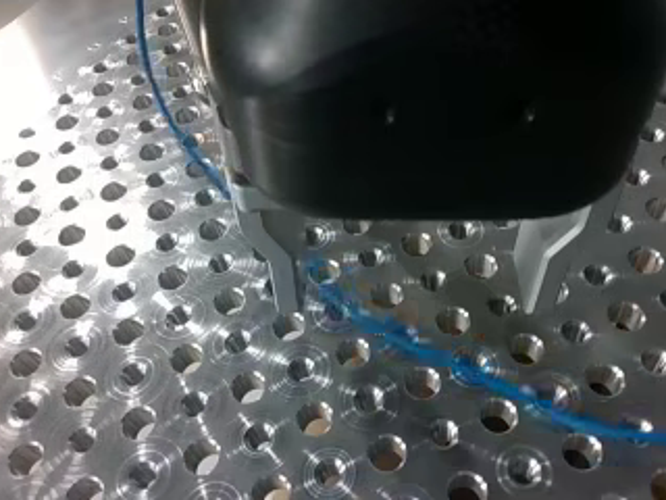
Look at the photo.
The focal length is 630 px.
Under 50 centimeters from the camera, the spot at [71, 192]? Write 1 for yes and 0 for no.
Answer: 1
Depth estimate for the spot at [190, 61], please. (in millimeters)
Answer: ~253 millimeters
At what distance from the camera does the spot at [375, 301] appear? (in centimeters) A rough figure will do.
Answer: ~18 centimeters
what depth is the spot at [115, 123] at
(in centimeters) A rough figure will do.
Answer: ~24 centimeters
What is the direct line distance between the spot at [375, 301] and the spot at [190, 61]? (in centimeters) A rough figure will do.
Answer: ~13 centimeters
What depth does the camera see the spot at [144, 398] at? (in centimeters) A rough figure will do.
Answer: ~17 centimeters
